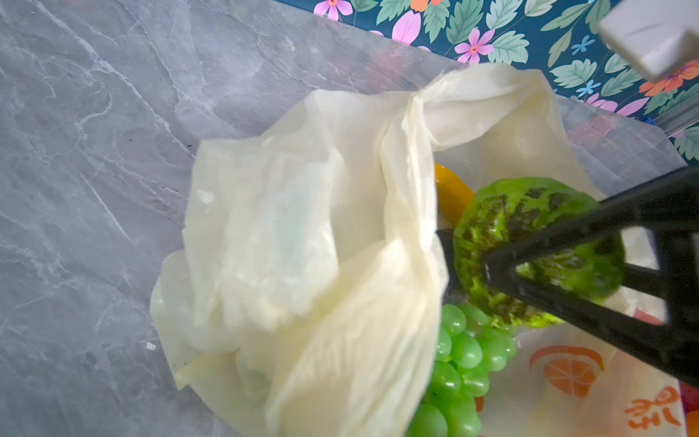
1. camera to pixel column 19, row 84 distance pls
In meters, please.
Looks like 0.187 meters.
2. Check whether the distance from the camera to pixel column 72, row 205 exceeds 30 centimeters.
No.
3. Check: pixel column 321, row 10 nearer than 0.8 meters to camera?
Yes.
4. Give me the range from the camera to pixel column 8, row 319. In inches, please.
5.2 inches or so.
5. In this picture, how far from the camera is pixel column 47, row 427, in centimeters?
Around 12.2 centimeters.
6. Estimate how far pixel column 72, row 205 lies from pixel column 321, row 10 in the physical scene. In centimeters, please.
Somewhere around 39.6 centimeters.
